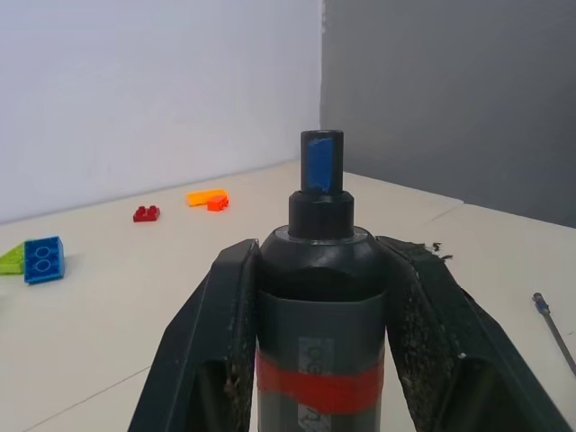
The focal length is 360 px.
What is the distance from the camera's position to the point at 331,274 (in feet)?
0.26

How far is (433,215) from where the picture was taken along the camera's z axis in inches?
20.46

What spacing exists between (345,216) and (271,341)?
0.04 metres

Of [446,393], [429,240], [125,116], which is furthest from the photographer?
[125,116]

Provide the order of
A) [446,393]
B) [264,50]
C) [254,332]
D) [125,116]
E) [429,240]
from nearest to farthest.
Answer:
[446,393]
[254,332]
[429,240]
[125,116]
[264,50]

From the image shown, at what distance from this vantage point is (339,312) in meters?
0.08

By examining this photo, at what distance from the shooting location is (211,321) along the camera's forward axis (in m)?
0.06

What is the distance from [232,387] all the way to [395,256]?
45mm

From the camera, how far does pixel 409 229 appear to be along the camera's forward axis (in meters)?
0.47

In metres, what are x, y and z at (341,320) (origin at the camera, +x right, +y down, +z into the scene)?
(0.012, 0.023, 0.079)

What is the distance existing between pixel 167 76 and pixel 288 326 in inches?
24.15

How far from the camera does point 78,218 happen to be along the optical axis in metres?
0.52

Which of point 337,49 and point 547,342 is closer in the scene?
point 547,342

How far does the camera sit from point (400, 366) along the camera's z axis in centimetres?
7.9

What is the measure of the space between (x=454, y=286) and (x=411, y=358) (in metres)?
0.02

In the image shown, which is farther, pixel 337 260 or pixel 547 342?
pixel 547 342

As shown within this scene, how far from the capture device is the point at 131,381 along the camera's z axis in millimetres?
237

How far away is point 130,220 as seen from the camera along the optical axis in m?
0.51

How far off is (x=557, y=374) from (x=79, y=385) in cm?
32.1

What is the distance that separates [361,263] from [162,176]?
24.21 inches

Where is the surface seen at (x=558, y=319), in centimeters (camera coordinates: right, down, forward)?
(22.2, 8.3, 28.8)

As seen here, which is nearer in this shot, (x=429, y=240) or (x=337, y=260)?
(x=337, y=260)

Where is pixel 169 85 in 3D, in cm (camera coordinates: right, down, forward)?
(-20.0, -22.6, 60.2)
